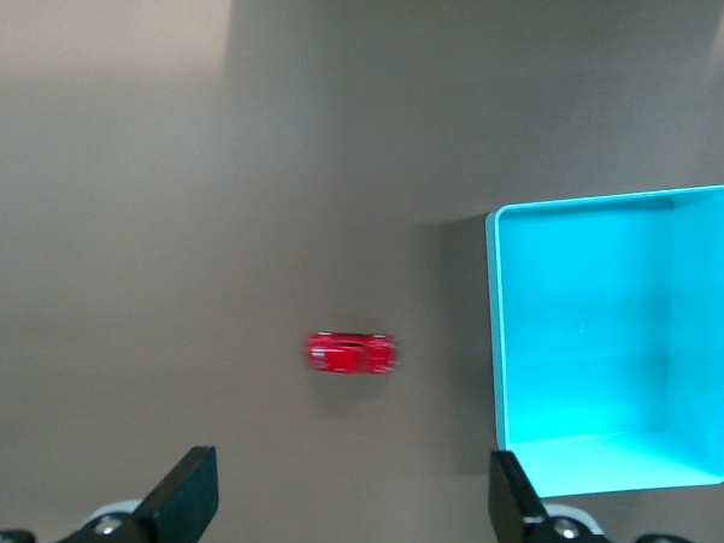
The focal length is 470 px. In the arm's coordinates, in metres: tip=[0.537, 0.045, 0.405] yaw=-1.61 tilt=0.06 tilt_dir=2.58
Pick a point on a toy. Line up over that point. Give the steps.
Toy: pixel (349, 352)
Where the gripper would land: (386, 283)
Error right in the image ≈ -0.043 m
Error up in the image ≈ -0.077 m
Image right, in the arm's axes = (cos(yaw), sin(yaw)) = (cos(-1.61), sin(-1.61)) = (-0.039, -0.999)
Image up, in the arm's axes = (-sin(yaw), cos(yaw)) = (0.999, -0.039)
Move = error right × image right + error up × image up = -0.043 × (-0.039, -0.999) + (-0.077) × (0.999, -0.039) = (-0.075, 0.046) m
New position = tip + move = (0.537, 0.045) + (-0.075, 0.046) = (0.462, 0.091) m
Length of the move = √((-0.075)² + 0.046²) = 0.088 m
Lined up before moving (within 0.02 m)? 0.088 ≥ 0.02, so no
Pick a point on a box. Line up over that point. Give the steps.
Box: pixel (494, 324)
Where the gripper would land: (386, 283)
Error right in the image ≈ 0.127 m
Error up in the image ≈ -0.046 m
Image right, in the arm's axes = (cos(yaw), sin(yaw)) = (cos(-1.61), sin(-1.61)) = (-0.039, -0.999)
Image up, in the arm's axes = (-sin(yaw), cos(yaw)) = (0.999, -0.039)
Move = error right × image right + error up × image up = 0.127 × (-0.039, -0.999) + (-0.046) × (0.999, -0.039) = (-0.051, -0.125) m
New position = tip + move = (0.537, 0.045) + (-0.051, -0.125) = (0.486, -0.080) m
Length of the move = √((-0.051)² + (-0.125)²) = 0.135 m
Lined up before moving (within 0.02 m)? 0.135 ≥ 0.02, so no
